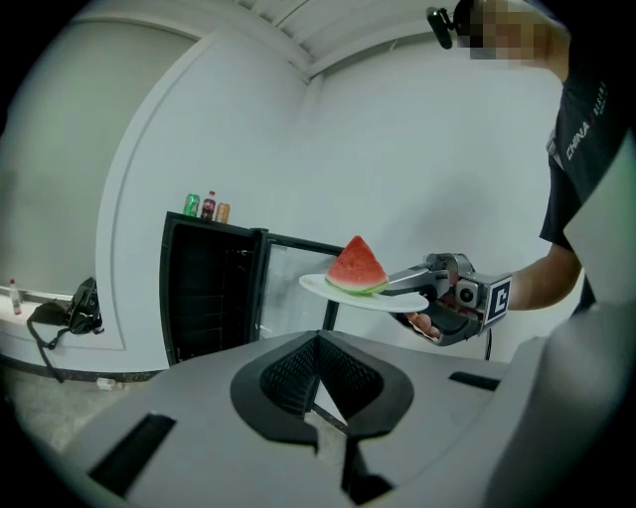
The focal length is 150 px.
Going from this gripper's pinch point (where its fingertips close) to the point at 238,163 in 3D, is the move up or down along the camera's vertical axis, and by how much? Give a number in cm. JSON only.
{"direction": "up", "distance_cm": 60.9}

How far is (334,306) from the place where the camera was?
71.4 centimetres

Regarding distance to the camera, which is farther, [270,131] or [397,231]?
[270,131]

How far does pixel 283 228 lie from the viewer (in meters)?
1.038

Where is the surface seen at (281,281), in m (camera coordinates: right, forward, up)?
(-0.176, 0.683, -0.126)

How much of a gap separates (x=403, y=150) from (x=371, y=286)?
79.5 centimetres

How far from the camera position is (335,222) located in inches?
31.93

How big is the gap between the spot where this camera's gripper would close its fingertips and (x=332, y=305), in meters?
0.639

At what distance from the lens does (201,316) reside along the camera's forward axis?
2.284 ft

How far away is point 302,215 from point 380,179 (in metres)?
0.519

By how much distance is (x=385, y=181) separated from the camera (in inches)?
25.78

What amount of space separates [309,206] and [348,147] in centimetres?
44.4

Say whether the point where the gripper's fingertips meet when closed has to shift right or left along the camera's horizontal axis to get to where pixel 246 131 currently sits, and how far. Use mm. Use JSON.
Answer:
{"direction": "left", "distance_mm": 482}

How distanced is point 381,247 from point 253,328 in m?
0.693

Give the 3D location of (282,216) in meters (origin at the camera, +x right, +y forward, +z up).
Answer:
(-0.259, 1.025, 0.269)

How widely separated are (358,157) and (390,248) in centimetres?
54.5

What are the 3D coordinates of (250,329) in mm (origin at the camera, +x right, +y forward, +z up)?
(-313, 609, -346)

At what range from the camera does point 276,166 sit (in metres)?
0.948

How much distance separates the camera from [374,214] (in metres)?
0.684

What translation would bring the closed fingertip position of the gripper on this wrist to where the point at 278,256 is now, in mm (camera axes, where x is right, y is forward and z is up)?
(-190, 547, 45)

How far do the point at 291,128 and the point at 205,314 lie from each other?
57.72 inches

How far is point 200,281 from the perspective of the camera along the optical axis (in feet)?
2.248

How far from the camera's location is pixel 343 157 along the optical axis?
31.56 inches
